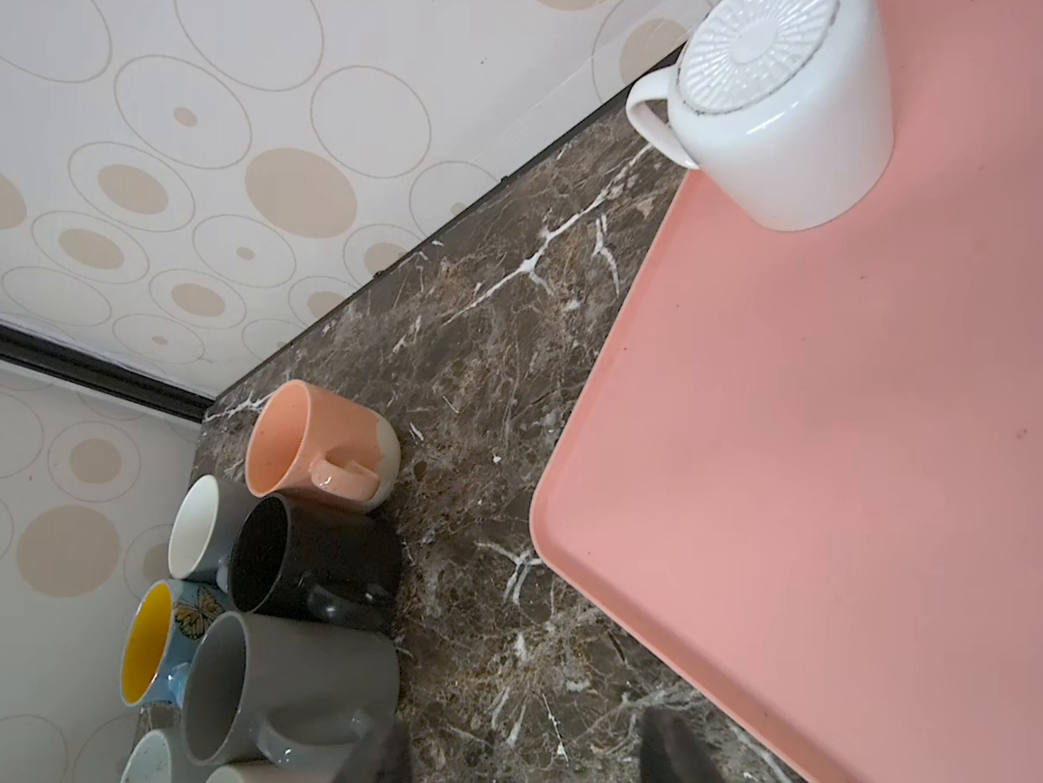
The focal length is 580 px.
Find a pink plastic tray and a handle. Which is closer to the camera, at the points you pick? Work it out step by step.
Pink plastic tray: at (935, 438), depth: about 24.6 cm
Handle: at (349, 481), depth: about 41.3 cm
Depths: 24.6 < 41.3
Closer: pink plastic tray
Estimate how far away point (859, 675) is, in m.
0.238
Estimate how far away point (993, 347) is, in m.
0.243
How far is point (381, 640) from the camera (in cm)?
42.0
